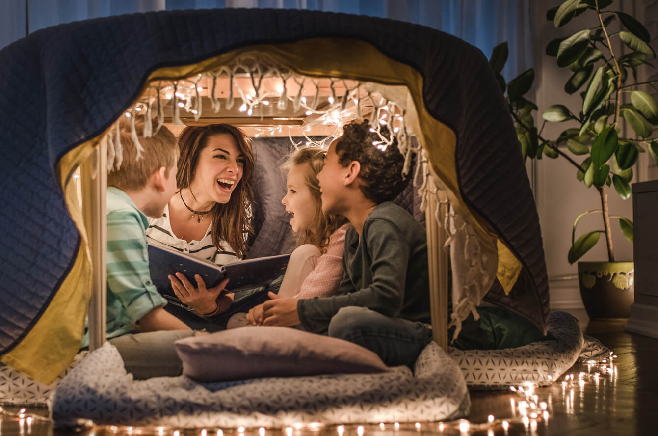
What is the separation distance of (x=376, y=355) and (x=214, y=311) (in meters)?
0.59

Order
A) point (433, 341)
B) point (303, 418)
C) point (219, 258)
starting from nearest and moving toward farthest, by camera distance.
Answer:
point (303, 418) < point (433, 341) < point (219, 258)

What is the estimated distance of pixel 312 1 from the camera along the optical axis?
3480mm

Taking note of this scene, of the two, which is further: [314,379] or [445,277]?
[445,277]

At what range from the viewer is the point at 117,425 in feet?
4.04

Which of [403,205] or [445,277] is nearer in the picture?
[445,277]

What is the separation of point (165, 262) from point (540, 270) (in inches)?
39.9

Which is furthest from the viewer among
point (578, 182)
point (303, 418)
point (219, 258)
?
point (578, 182)

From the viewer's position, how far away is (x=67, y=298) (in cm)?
139

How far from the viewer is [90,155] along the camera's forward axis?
142cm

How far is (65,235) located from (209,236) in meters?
0.63

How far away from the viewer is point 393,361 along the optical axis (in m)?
1.49

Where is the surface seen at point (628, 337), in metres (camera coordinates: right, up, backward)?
(1.14, -0.45, -2.44)

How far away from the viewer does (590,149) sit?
2942 millimetres

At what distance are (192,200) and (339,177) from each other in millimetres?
447

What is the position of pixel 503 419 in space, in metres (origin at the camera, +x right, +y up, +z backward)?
(0.35, -0.41, -1.30)

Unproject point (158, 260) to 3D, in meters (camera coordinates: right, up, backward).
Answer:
(-0.48, -0.12, -1.83)

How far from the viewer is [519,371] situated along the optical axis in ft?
5.21

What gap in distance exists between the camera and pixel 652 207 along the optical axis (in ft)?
8.19

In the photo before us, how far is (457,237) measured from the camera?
1.53 m

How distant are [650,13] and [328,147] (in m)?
2.45

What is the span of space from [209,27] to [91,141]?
33cm
